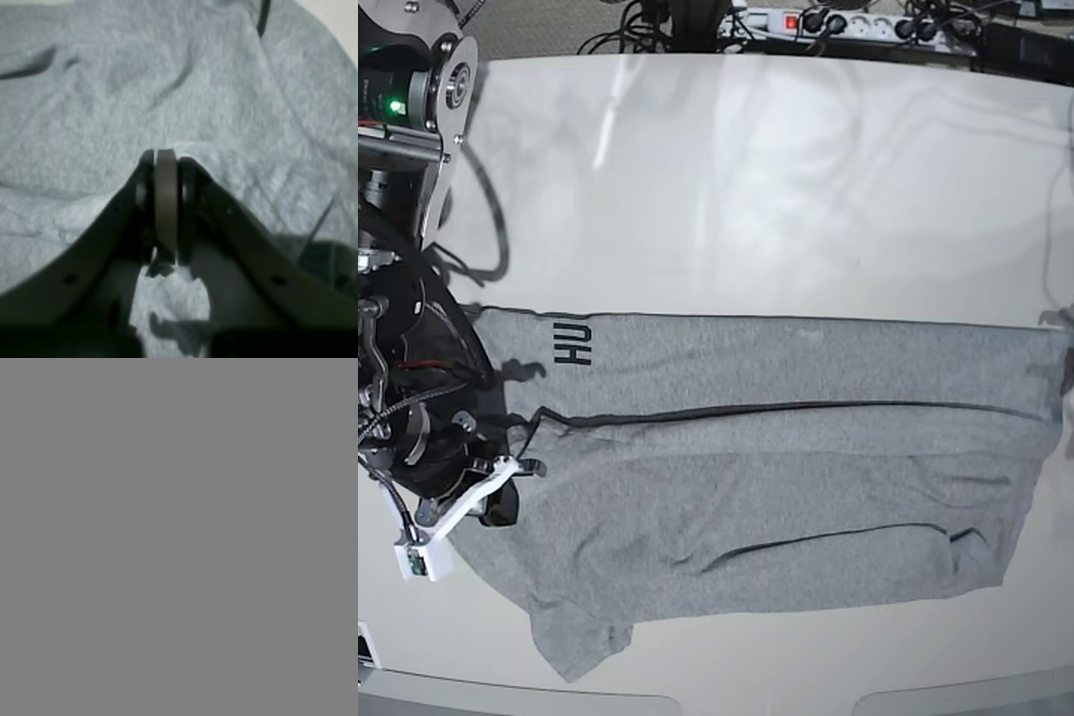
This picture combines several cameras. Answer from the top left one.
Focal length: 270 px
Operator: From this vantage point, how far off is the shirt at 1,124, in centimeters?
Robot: 28.2cm.
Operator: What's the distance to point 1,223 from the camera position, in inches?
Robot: 9.7in.
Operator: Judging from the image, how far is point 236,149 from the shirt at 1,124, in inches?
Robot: 9.6in.
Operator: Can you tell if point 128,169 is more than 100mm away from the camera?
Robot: Yes.
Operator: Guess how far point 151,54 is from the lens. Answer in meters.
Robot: 0.268m.
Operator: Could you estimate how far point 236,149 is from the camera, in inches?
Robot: 8.5in.
